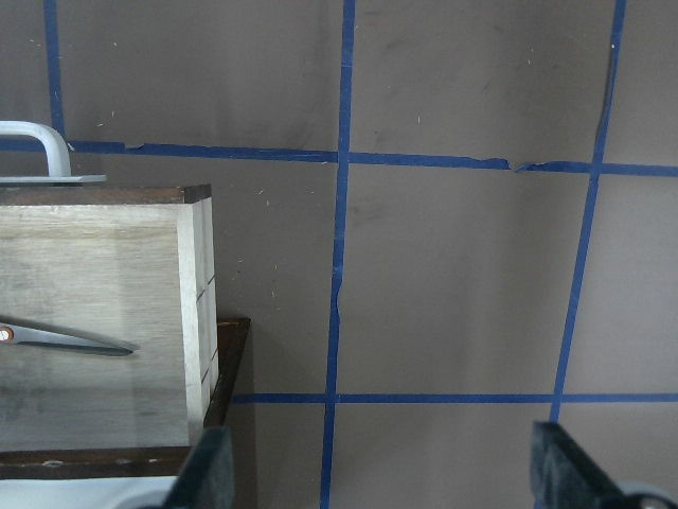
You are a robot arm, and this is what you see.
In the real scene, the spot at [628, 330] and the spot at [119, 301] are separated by 0.48 meters, point to point.
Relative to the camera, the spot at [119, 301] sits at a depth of 0.33 meters.
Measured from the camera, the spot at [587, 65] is 0.44 meters away.
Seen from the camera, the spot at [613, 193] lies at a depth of 0.47 meters.
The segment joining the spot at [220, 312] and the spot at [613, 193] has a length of 0.39 meters.
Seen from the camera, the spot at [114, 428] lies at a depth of 0.35 meters.
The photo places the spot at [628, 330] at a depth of 0.50 meters.
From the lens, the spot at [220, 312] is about 0.47 meters away.
